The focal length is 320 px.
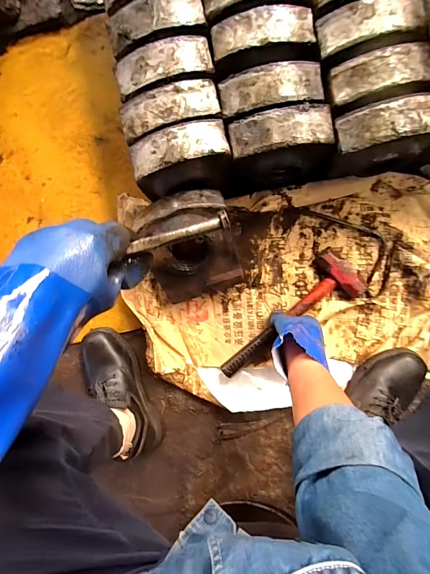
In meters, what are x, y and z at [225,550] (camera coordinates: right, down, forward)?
(0.007, 0.173, 0.213)

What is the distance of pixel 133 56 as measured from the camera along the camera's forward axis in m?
0.51

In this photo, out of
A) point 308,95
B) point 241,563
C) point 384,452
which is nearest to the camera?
point 241,563

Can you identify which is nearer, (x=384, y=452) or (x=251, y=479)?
(x=384, y=452)

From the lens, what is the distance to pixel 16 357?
199 millimetres

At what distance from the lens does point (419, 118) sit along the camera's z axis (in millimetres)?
473

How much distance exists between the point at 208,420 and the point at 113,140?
2.069 ft

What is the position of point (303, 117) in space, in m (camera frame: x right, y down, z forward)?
(0.134, -0.254, 0.488)

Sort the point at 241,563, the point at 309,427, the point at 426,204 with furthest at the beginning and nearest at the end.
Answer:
the point at 426,204, the point at 309,427, the point at 241,563

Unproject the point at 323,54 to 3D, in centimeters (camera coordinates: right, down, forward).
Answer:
(16.8, -35.8, 50.0)

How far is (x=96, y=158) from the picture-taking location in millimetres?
702

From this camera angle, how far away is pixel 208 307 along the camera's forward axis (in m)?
0.69

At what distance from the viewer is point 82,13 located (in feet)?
2.25

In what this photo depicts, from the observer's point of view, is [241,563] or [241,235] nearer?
[241,563]

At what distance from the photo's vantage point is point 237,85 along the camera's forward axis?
49.8 cm

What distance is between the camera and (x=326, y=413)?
1.140 ft

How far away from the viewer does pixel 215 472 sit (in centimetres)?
68.9

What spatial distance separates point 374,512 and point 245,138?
0.48 meters

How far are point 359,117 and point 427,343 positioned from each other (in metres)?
0.44

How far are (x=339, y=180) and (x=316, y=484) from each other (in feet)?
1.72

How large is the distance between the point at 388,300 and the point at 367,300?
0.139 ft

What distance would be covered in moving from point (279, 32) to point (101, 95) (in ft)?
1.28
